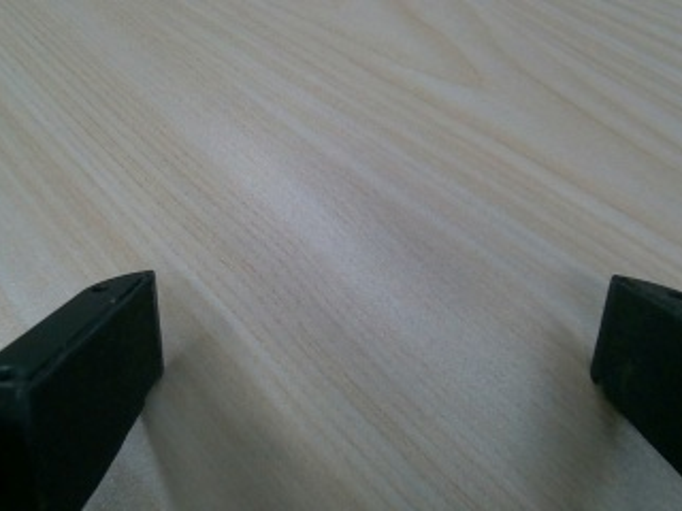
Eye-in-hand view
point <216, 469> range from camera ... 8.8 cm.
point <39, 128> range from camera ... 12.6 cm.
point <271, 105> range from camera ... 13.1 cm.
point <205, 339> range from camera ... 10.0 cm.
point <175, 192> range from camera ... 11.7 cm.
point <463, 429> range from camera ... 9.2 cm.
